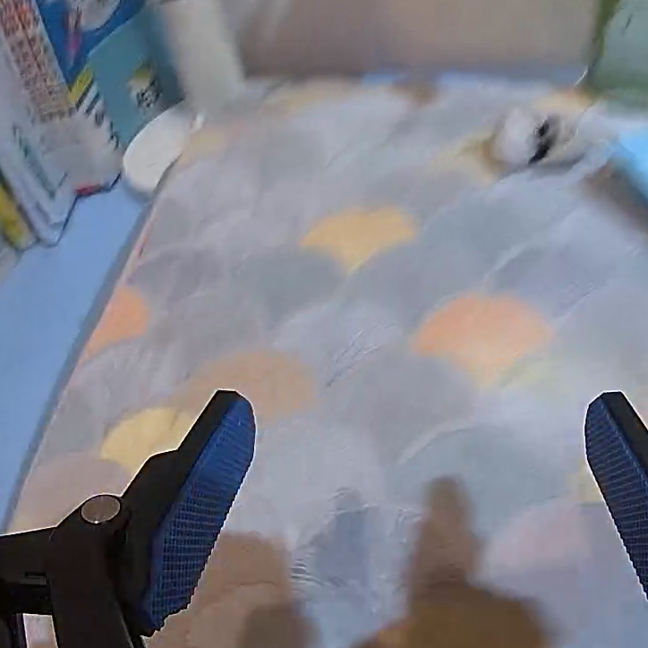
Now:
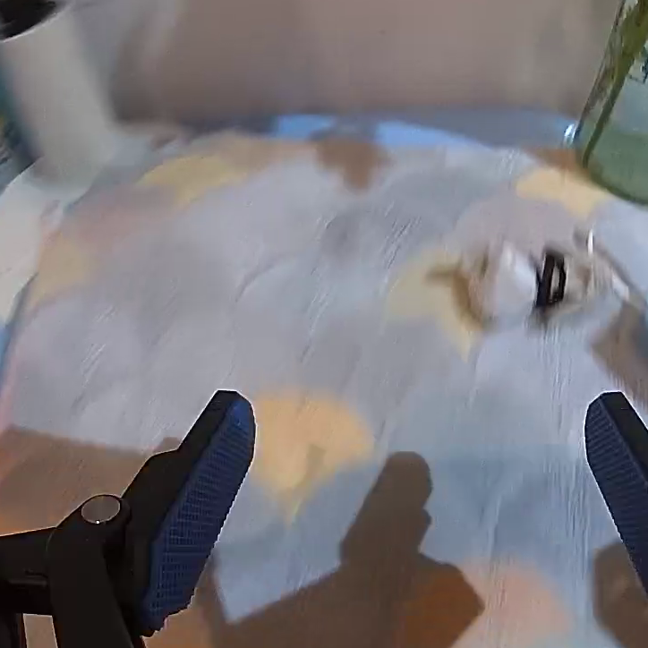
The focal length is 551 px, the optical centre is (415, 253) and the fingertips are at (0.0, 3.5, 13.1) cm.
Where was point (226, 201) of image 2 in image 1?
[322, 113]
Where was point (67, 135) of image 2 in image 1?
[207, 75]
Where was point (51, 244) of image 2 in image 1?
[191, 139]
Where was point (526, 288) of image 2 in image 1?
[528, 132]
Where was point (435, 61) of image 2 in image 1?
[477, 28]
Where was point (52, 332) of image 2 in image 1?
[190, 182]
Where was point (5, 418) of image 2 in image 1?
[141, 249]
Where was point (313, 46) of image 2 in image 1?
[388, 19]
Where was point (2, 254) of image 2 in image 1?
[149, 155]
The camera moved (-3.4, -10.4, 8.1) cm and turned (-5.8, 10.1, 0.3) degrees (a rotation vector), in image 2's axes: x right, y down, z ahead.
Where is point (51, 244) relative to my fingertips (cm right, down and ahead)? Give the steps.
In image 1: (191, 139)
Lens distortion: too large to triangulate
Estimated depth ≈ 21.1 cm
Right of the camera ≈ -16.6 cm
Down from the camera ≈ -0.4 cm
From the fingertips = (right, down, depth) - fingertips = (-16.6, -0.4, 21.1) - (0.0, 3.5, 13.1) = (-16.6, -3.9, 8.0) cm
If I closed now, would that point be between the fingertips? no
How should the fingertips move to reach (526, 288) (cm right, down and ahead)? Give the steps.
In image 1: (528, 132)
Lens distortion: small
Without the rotation = (528, 132) rotated by (5.8, -10.1, -0.3) degrees = (430, 75)
Parallax in y = 75 - 288 = -213 px
Pixels from centre = 75 - 253 = -178 px
Depth = (focal length · move down - pixels from centre · move ahead) / parallax = (551 · (-10.4) - (-178) · 8.1) / (-213) = (-5730.4 - (-1441.8)) / (-213) = -4288.6 / (-213) = 20.1 cm
Right of the camera = (x - centre x) · depth / focal length = (526 - 415) · 20.1 / 551 = 4.0 cm
Down from the camera = (y - centre y) · depth / focal length = (288 - 253) · 20.1 / 551 = 1.3 cm
From the fingertips = (right, down, depth) - fingertips = (4.0, 1.3, 20.1) - (0.0, 3.5, 13.1) = (4.0, -2.2, 7.0) cm
If I closed now, would that point be between the fingertips? no
